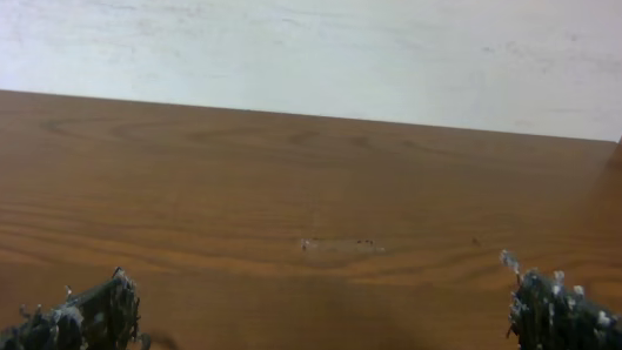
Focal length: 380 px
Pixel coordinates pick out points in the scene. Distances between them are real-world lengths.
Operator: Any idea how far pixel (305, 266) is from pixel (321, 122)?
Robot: Best guess: 307 millimeters.
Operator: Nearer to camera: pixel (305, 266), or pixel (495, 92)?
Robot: It looks like pixel (305, 266) is nearer.
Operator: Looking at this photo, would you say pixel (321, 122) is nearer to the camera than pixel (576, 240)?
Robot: No
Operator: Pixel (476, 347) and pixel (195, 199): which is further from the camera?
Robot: Pixel (195, 199) is the more distant one.
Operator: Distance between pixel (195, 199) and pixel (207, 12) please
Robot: About 288 millimeters apart.
